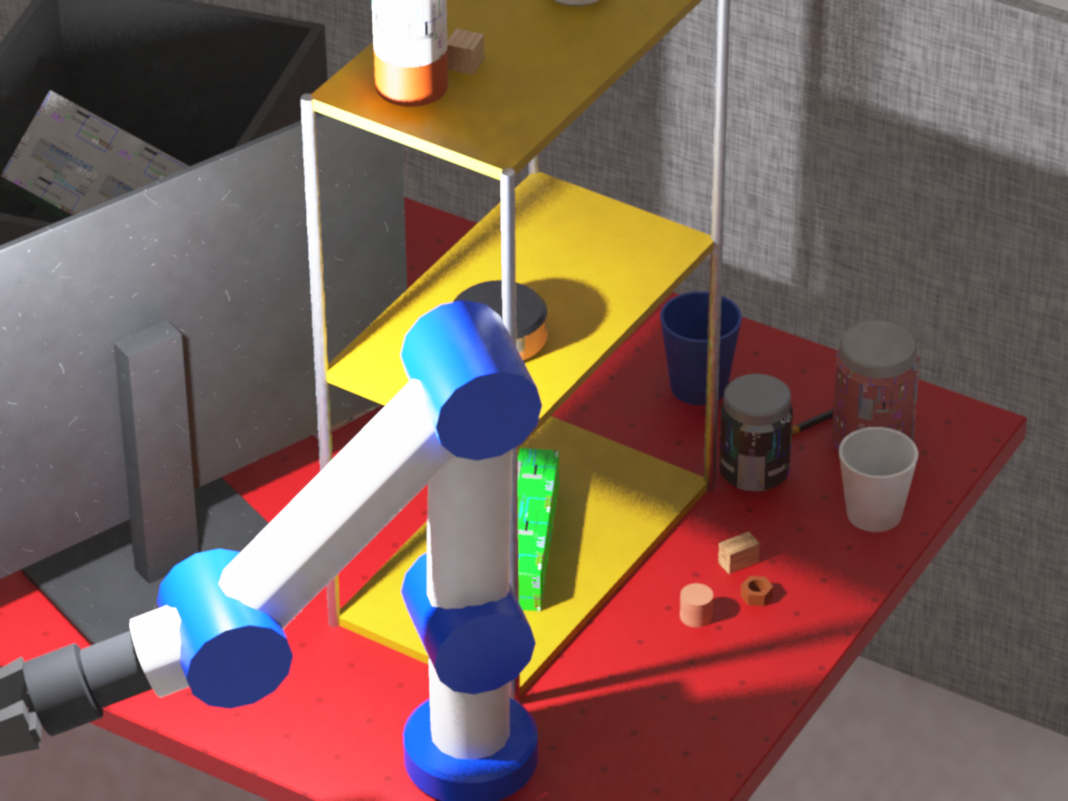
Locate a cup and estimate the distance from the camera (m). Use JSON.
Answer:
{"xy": [692, 343], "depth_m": 3.801}

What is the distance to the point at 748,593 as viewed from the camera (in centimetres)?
363.3

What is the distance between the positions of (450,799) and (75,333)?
52.4 cm

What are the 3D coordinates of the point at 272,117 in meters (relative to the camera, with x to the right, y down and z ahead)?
(-0.257, -0.279, 3.885)

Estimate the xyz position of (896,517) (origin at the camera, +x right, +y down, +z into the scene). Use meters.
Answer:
(0.341, 0.110, 3.715)

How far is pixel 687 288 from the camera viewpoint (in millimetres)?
4379

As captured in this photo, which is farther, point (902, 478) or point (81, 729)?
point (81, 729)

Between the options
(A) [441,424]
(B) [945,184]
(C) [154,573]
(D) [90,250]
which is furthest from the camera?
(B) [945,184]

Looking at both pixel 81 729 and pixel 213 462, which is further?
pixel 81 729

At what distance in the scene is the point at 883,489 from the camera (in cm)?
367.4

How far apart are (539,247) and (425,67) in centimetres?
38.6

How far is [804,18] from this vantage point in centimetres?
407.1

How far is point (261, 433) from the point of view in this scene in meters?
3.678

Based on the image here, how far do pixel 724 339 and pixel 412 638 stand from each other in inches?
17.92

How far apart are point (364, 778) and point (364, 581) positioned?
25.7cm

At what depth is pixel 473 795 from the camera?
11.259 ft

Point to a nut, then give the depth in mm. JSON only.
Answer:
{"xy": [756, 586], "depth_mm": 3653}

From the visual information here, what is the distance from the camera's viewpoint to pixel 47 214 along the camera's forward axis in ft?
13.463

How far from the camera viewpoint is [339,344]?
12.069ft
